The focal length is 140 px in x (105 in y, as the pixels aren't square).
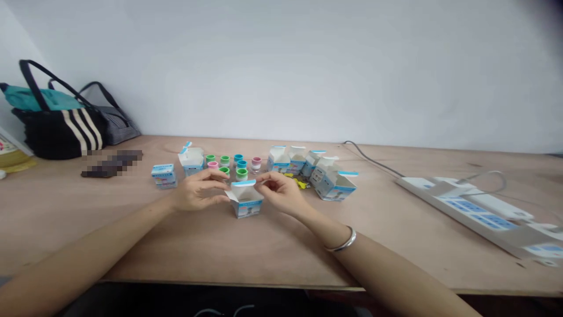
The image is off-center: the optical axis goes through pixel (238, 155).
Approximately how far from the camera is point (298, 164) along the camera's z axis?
1.316ft

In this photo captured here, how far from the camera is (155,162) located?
52.0cm

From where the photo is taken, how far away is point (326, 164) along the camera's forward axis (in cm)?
36.5

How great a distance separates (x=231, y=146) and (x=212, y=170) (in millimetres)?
318

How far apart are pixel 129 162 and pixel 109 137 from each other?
170mm

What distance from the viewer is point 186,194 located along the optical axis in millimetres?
233

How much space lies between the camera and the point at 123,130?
21.88 inches

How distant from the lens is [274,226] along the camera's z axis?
0.271m

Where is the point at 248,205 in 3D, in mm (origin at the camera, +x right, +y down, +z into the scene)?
(18, 121, 258)

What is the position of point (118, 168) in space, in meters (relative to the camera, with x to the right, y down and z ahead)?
(-0.399, 0.057, 0.466)

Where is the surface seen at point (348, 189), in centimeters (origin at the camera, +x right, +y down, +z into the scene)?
(23.9, 9.7, 30.6)

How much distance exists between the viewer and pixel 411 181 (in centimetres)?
40.3

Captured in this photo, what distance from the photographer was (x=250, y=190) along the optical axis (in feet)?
1.012

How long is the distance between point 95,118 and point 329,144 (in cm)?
94.8

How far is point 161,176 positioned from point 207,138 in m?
0.301

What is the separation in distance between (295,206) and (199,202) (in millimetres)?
157

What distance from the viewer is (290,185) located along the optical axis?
0.236 m
